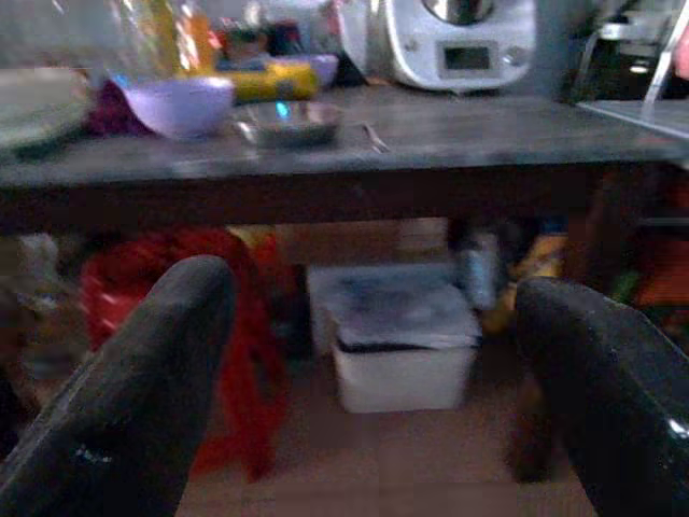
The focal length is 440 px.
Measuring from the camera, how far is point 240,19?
945 millimetres

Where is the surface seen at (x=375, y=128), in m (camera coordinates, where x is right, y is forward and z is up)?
(0.038, 0.622, 0.183)

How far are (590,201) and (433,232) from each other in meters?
0.51

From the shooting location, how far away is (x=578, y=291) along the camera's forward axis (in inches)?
3.44

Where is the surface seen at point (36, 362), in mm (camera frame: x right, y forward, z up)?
(-739, 1026, -249)

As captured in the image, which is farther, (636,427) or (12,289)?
(12,289)

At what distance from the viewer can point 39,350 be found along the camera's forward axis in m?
1.01

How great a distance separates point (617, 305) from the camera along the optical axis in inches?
3.17

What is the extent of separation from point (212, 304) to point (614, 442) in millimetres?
74

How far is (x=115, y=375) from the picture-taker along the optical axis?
0.202 feet

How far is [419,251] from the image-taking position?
1.07 meters

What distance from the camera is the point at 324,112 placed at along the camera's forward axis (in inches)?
23.86

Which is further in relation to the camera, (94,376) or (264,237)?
(264,237)

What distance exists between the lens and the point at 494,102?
78.7 centimetres

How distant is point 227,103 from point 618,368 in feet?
2.00

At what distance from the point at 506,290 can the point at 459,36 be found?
22.04 inches

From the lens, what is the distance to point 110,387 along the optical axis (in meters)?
0.06

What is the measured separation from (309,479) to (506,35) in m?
1.01

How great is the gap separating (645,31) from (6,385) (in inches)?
62.20

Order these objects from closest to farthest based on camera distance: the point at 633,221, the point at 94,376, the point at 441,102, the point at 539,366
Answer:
the point at 94,376 < the point at 539,366 < the point at 633,221 < the point at 441,102

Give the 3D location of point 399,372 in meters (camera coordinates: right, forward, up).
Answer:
(0.118, 1.007, -0.265)

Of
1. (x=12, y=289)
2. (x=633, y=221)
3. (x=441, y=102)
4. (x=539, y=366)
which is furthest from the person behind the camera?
(x=12, y=289)

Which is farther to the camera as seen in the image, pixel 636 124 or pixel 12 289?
pixel 12 289
